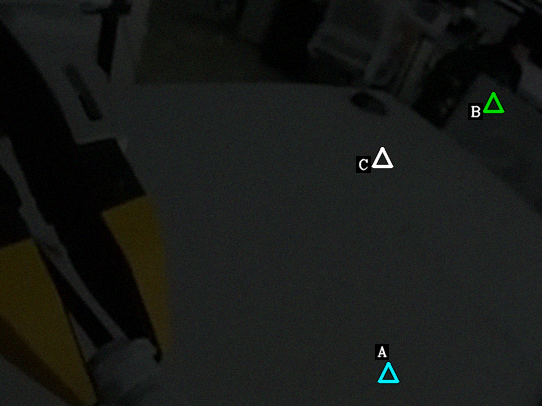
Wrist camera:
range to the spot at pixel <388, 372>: 37.0 cm.
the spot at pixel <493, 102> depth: 106.7 cm.
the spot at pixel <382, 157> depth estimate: 78.5 cm.
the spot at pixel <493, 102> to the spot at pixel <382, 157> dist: 54.7 cm.
